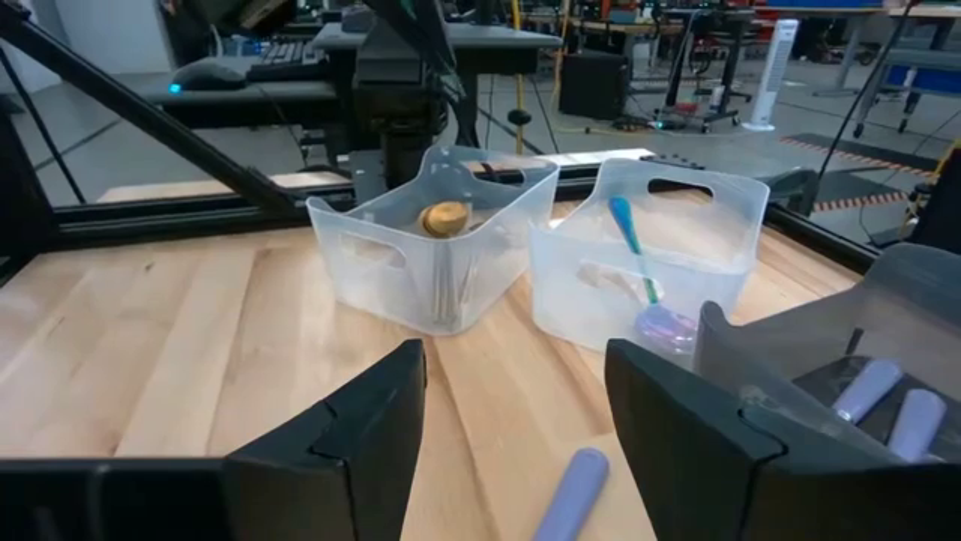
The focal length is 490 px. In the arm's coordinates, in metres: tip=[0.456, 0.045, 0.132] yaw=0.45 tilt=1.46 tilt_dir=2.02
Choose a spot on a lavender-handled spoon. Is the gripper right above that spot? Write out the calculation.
Lavender-handled spoon: at (571, 489)
Where the gripper would land: below the picture
Offset right in the picture ≈ 0.036 m
Offset up in the picture ≈ 0.074 m
Picture right, in the arm's axes = (cos(yaw), sin(yaw)) = (cos(0.45), sin(0.45)) = (0.900, 0.435)
Picture up, in the arm's axes = (-sin(yaw), cos(yaw)) = (-0.435, 0.900)
Move = offset right * picture right + offset up * picture up = 0.036 * (0.900, 0.435) + 0.074 * (-0.435, 0.900) = (0.000, 0.082) m
New position = tip + move = (0.456, 0.045) + (0.000, 0.082) = (0.456, 0.127) m
Distance to move = sqrt(0.000^2 + 0.082^2) = 0.082 m
Lined up (within 0.02 m)? 0.082 >= 0.02, so no
